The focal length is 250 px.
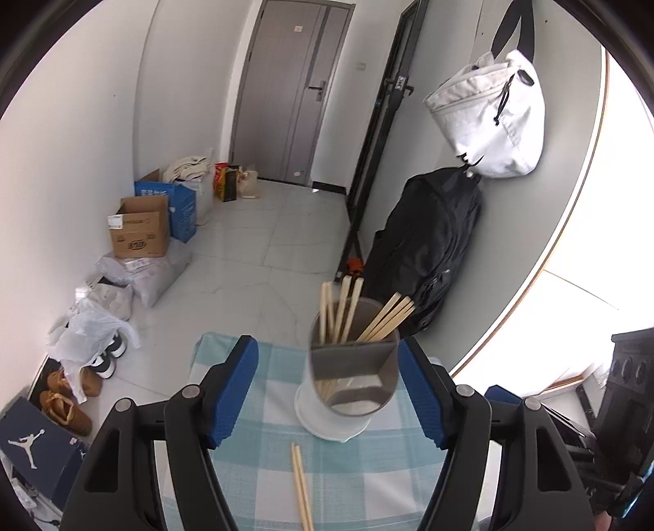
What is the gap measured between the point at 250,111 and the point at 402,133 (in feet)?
5.293

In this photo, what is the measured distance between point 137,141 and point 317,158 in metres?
1.679

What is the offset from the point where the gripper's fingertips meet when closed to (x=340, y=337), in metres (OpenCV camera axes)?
(0.018, 0.034, 0.165)

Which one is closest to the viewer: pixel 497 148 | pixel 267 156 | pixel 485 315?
pixel 497 148

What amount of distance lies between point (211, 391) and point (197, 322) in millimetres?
929

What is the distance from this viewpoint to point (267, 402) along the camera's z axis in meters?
0.325

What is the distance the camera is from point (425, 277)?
504 millimetres

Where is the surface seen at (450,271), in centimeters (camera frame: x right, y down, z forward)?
(26.9, -1.9, 50.1)

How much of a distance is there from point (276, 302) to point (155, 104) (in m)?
1.222

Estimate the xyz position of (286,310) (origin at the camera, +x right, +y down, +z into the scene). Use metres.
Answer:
(-0.164, 0.129, 1.042)

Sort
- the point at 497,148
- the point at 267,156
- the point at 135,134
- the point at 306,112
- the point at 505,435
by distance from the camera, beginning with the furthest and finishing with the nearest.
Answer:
the point at 267,156, the point at 306,112, the point at 135,134, the point at 497,148, the point at 505,435

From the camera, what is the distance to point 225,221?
4.897ft

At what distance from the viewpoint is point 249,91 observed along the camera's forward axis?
5.712 ft

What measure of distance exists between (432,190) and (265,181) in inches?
81.09

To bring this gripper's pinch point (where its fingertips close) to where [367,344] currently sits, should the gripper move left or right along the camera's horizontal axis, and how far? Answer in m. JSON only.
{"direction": "right", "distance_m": 0.046}

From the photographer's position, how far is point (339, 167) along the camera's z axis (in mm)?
2245

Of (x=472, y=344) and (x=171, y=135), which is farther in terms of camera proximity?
(x=171, y=135)

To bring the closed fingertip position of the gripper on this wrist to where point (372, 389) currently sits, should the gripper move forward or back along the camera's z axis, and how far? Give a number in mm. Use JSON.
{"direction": "forward", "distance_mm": 134}

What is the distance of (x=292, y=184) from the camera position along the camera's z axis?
2312 mm

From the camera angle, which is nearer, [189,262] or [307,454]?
[307,454]

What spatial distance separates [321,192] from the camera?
231.6cm

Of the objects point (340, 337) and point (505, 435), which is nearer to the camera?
point (505, 435)

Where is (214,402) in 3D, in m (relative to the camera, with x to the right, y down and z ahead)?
(-0.037, 0.041, 0.071)

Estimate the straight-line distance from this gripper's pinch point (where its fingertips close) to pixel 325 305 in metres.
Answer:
0.130

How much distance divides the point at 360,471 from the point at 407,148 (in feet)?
3.675

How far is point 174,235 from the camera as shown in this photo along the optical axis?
108.8 centimetres

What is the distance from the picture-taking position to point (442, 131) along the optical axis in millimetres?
368
